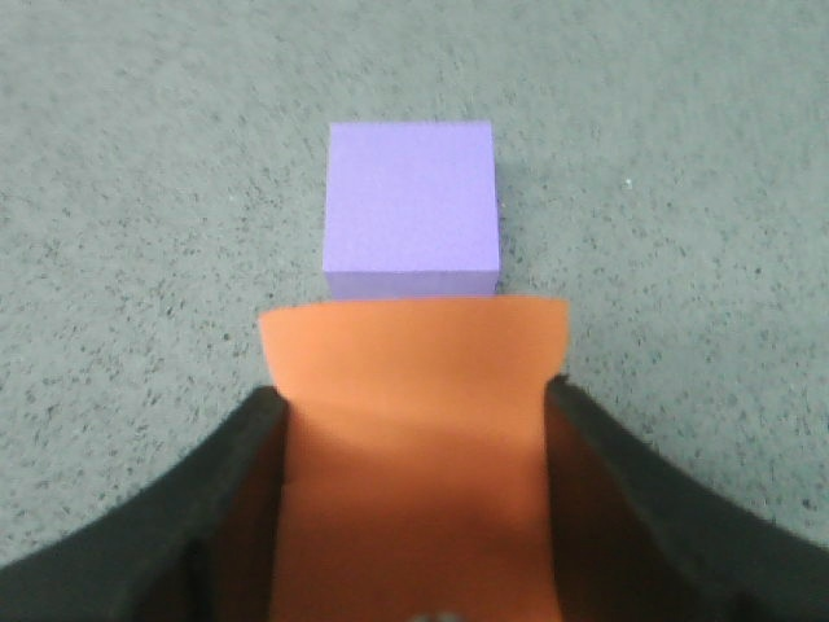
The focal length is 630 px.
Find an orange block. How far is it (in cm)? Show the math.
Position in the image: (416, 511)
Endpoints: (285, 459), (545, 459)
Size in pixels = 545 - 285 = 260 px
True size ≈ 4.5 cm
Depth = focal length × true size / size in pixels = 630 × 4.5 / 260 = 10.9 cm
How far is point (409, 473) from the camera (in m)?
0.108
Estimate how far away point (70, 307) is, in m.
0.274
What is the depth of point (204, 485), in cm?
8.2
